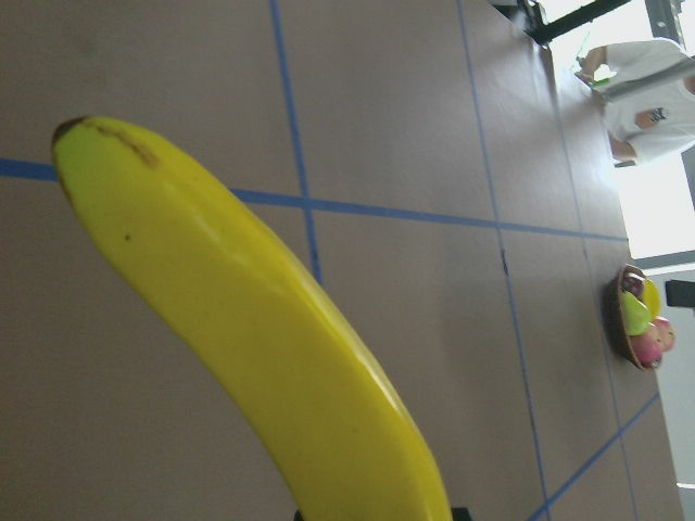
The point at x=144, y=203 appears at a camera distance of 12.2 centimetres.
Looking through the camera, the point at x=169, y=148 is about 13.4 centimetres away.
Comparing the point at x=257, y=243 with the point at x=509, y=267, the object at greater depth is the point at x=509, y=267.
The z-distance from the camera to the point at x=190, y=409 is 33.9 centimetres.
